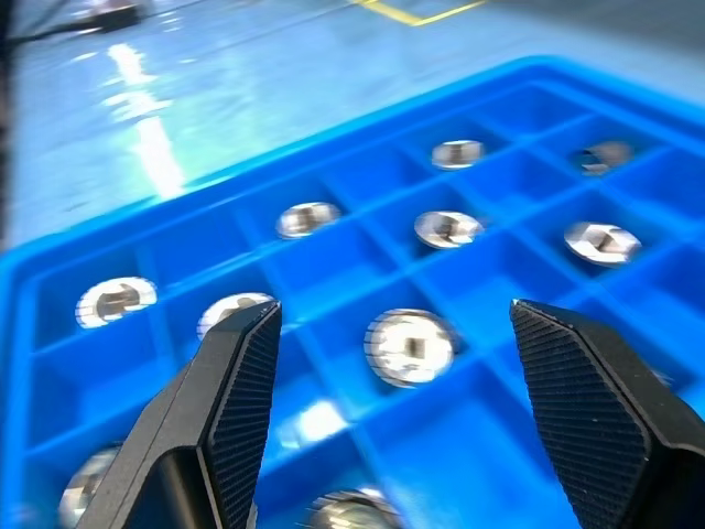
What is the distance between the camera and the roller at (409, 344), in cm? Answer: 17.9 centimeters
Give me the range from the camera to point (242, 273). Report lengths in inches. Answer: 7.8 inches
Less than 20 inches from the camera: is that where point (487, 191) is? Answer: yes
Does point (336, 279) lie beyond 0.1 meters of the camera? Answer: yes
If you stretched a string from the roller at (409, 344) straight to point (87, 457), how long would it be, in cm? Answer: 12.6 centimeters
